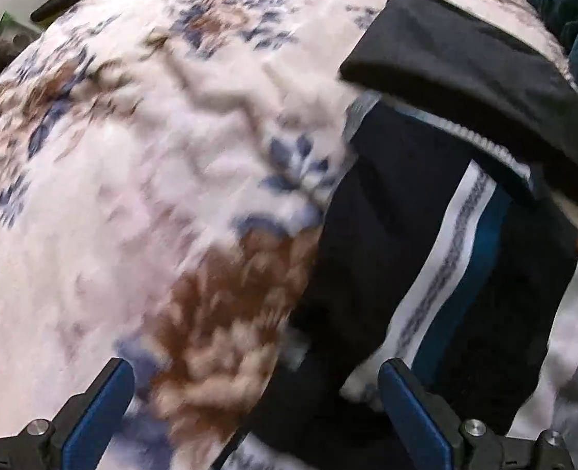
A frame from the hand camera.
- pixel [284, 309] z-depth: 0.18 m
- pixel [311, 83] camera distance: 0.26 m
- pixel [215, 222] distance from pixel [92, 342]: 0.11 m
